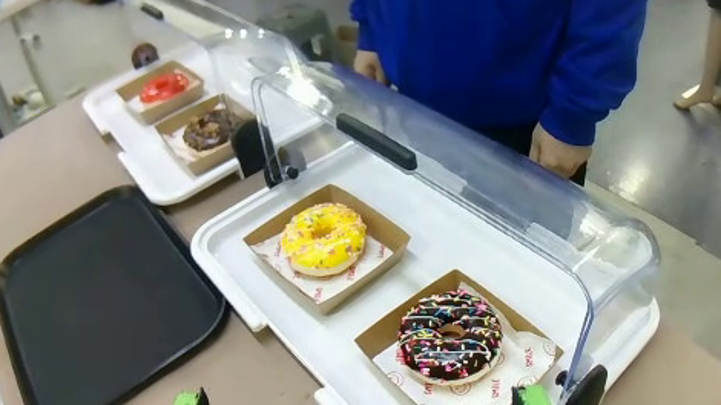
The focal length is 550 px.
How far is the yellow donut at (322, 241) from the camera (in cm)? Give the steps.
True size ~ 9.3 cm
Edges: (281, 240), (364, 240)
Apparent size = 364 - 281 = 83 px
Depth = focal length * true size / apparent size = 550 * 9.3 / 83 = 61.6 cm
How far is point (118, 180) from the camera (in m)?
0.77
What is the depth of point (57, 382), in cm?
51.5
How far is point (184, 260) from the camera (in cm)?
63.1
